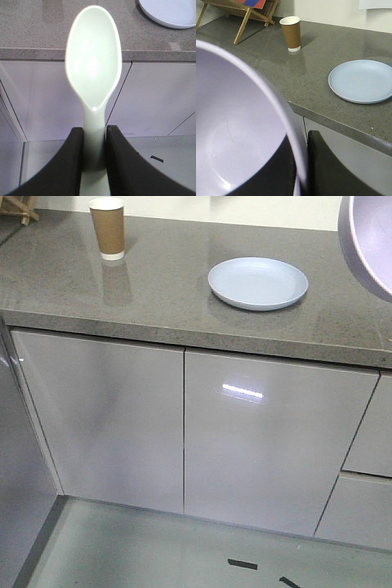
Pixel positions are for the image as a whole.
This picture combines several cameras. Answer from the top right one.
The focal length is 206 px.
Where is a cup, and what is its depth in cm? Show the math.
Position in the image: (291, 34)
Endpoints: (288, 16), (299, 50)
Span in pixels = sqrt((299 - 288)^2 + (50 - 16)^2) = 36 px
Real span ≈ 15.2 cm
Distance from the camera = focal length * real span / span in pixels = 206 * 15.2 / 36 = 87.0 cm
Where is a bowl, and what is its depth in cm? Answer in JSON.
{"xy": [220, 126], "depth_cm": 15.8}
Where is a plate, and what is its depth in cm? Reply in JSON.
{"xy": [364, 81], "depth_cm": 69.9}
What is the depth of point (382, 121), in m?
0.568
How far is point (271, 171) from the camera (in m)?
0.075
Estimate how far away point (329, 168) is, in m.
0.078
